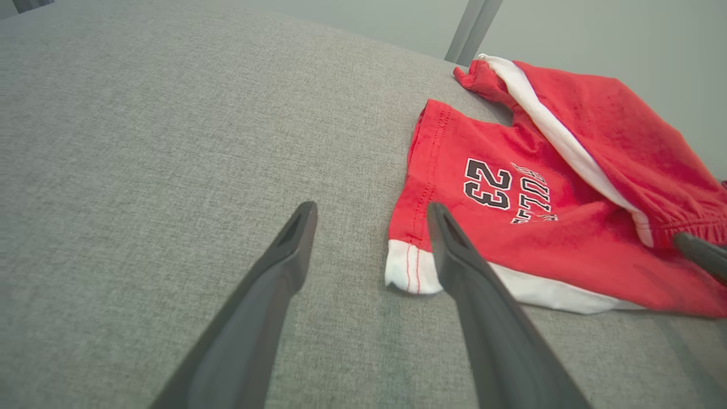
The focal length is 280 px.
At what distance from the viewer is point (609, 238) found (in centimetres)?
17.5

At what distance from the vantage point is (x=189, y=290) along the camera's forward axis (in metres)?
0.11

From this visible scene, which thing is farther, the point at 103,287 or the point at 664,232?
the point at 664,232

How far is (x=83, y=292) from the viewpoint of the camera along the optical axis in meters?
0.10

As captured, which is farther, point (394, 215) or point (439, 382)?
point (394, 215)

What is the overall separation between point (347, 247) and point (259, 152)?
8.0 centimetres

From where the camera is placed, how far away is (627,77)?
25.64 inches

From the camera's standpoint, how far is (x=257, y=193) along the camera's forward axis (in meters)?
0.15

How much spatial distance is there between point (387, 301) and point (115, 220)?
13.3 centimetres

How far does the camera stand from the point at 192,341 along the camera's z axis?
10.4 cm

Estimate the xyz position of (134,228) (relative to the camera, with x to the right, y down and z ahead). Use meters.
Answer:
(-0.106, 0.017, 0.123)

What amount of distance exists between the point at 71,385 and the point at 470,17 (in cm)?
75.9

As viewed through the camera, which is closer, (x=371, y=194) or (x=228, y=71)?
(x=371, y=194)

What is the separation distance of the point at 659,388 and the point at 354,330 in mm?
169

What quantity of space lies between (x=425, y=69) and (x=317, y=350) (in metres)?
0.30

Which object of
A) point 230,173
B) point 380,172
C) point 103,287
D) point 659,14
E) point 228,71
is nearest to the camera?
point 103,287

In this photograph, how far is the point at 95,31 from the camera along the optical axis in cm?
22.2

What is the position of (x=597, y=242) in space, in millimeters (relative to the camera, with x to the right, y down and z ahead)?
(147, 33, 170)

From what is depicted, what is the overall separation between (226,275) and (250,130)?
0.314 ft

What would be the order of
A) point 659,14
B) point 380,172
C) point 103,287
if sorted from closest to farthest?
point 103,287 → point 380,172 → point 659,14

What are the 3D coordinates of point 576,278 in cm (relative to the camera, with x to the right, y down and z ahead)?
(11.3, 4.7, 14.5)

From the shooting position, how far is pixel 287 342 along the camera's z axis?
112 mm

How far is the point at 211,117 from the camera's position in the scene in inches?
6.95
